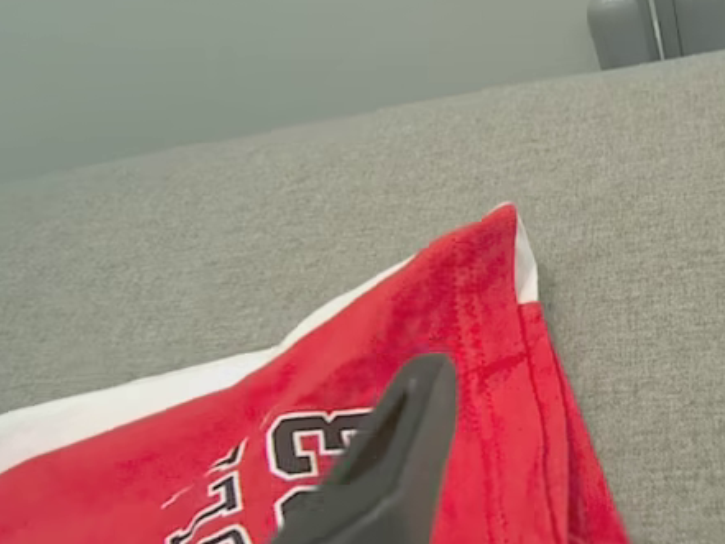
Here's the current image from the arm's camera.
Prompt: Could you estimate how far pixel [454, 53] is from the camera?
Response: Approx. 25.7 inches.

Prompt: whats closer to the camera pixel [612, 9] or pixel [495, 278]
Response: Pixel [495, 278].

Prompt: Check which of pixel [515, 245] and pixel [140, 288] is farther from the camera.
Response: Pixel [140, 288].

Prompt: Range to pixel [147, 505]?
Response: Approx. 9.2 inches.

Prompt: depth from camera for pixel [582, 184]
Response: Approx. 11.1 inches.

